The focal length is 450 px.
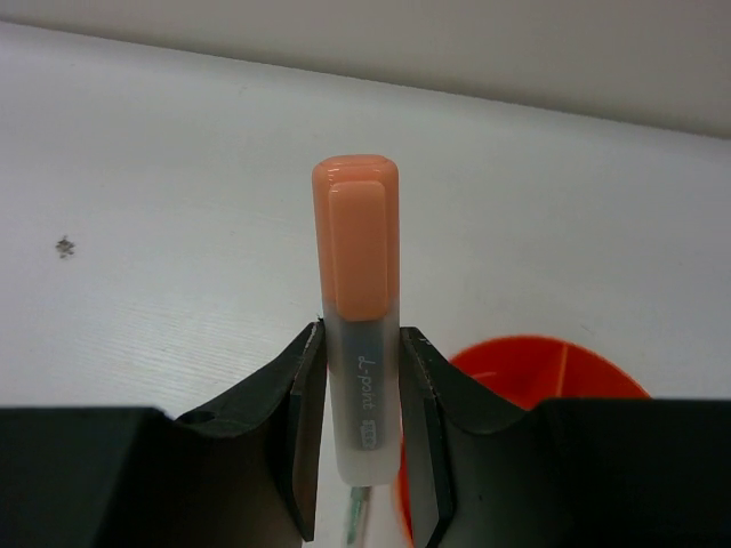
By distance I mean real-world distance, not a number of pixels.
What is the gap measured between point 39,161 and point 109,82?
4.54 inches

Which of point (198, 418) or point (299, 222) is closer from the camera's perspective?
point (198, 418)

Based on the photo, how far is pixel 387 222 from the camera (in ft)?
0.38

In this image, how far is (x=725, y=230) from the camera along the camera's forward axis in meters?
0.40

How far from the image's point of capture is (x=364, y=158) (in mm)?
117

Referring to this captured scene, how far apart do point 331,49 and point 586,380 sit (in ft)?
1.31

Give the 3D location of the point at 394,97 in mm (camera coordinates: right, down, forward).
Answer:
(35, -183, 470)

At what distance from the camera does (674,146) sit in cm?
44.8

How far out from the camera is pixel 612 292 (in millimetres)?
369

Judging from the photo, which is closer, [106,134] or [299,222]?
[299,222]

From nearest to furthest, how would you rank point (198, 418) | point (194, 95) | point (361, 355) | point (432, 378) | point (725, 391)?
point (198, 418) → point (432, 378) → point (361, 355) → point (725, 391) → point (194, 95)

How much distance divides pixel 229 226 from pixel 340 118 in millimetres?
163

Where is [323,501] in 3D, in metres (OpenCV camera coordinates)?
(-0.025, 0.150, 0.292)

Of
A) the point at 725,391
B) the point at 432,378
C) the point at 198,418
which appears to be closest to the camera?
the point at 198,418

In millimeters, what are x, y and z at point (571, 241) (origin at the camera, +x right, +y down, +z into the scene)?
(184, -27, 392)

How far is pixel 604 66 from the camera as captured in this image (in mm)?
427

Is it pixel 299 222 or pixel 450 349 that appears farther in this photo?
pixel 299 222

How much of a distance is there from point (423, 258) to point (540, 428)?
0.35 metres

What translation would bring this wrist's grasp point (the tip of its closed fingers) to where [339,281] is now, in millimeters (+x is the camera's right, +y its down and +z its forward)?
(-6, -18, -26)

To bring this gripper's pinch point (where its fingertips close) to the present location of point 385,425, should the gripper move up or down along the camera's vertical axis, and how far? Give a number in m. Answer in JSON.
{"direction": "down", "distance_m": 0.028}

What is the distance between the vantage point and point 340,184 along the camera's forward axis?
112 millimetres

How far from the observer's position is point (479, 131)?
0.45 m

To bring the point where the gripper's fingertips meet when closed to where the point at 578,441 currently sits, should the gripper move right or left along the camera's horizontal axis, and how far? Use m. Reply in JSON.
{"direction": "right", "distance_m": 0.016}

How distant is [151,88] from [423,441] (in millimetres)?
507

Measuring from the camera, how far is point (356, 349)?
0.13m

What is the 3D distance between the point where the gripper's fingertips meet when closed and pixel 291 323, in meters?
0.21
